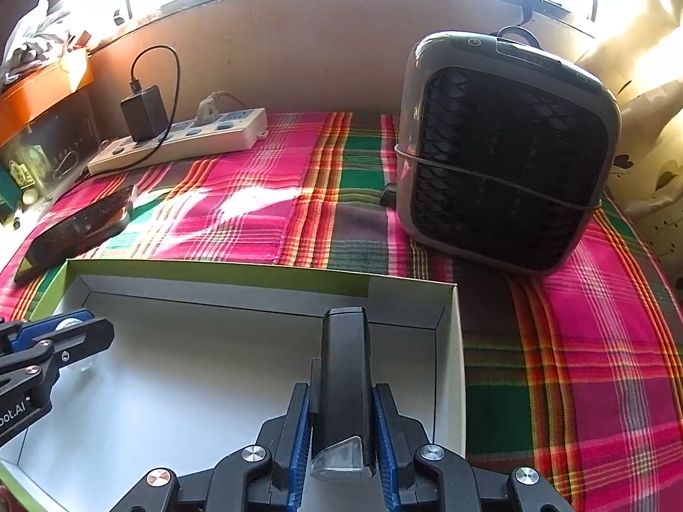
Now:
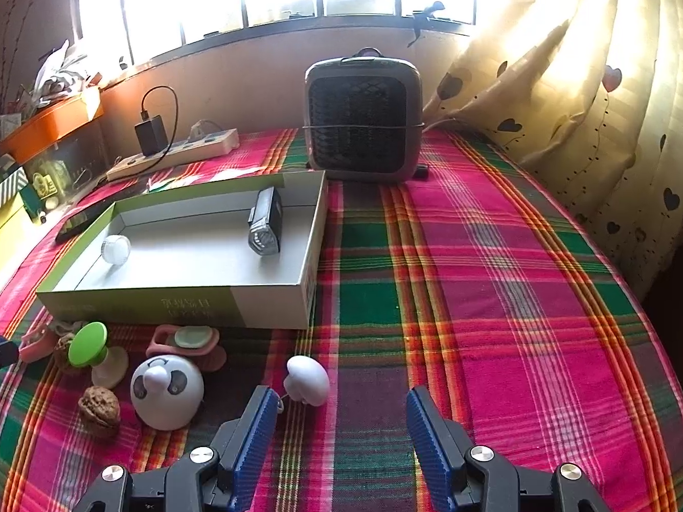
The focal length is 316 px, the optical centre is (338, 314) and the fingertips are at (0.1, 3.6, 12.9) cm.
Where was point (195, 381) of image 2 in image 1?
out of view
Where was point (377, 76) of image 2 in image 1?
[562, 99]
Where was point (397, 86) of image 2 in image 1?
[595, 129]
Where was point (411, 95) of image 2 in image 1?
[609, 151]
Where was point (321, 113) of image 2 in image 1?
[445, 139]
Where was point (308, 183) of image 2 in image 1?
[416, 296]
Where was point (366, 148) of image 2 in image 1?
[509, 224]
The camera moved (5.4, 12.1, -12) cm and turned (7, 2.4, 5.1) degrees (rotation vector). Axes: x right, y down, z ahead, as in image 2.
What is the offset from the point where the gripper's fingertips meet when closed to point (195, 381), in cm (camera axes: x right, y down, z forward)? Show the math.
Same point in image 1: out of view, so can't triangulate
Estimated depth: about 14.5 cm
Right of the camera: about -7.2 cm
Down from the camera: about 3.4 cm
Offset = (right, down, depth) - fingertips = (-7.2, 3.4, 14.5) - (0.1, 3.6, 12.9) = (-7.3, -0.2, 1.6) cm
Between the fingers? no
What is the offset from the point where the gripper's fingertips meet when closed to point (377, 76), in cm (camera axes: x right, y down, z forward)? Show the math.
Same point in image 1: (562, 99)
Lens distortion: too large to triangulate
Estimated depth: about 22.0 cm
Right of the camera: about 3.5 cm
Down from the camera: about -21.1 cm
Offset = (right, down, depth) - fingertips = (3.5, -21.1, 22.0) - (0.1, 3.6, 12.9) = (3.4, -24.7, 9.1) cm
Between the fingers? no
